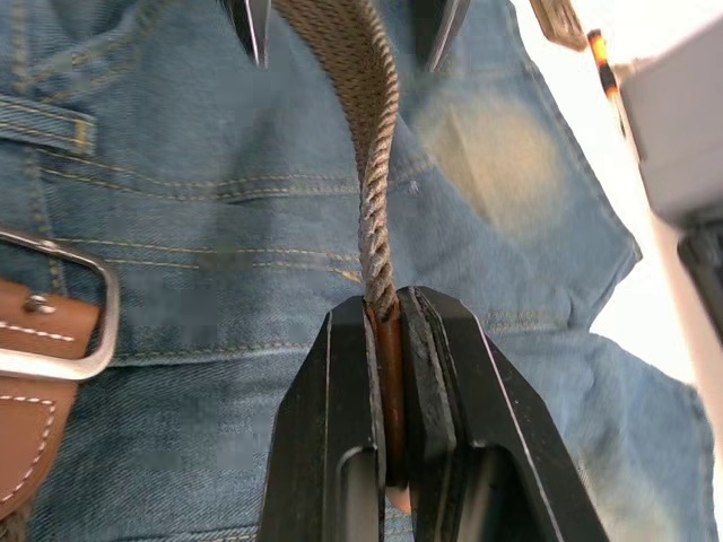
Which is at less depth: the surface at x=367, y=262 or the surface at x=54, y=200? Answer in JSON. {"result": "surface at x=367, y=262"}
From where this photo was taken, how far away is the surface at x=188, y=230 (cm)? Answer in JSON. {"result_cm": 17.4}
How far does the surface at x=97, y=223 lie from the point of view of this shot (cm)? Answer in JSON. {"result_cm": 15.5}
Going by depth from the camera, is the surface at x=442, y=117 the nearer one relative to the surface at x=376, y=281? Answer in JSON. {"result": false}
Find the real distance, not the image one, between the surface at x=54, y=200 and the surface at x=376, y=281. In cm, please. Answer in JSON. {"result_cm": 12.6}
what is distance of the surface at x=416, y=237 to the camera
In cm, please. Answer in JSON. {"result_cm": 24.7}
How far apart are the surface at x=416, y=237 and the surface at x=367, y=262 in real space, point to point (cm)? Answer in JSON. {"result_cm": 15.9}
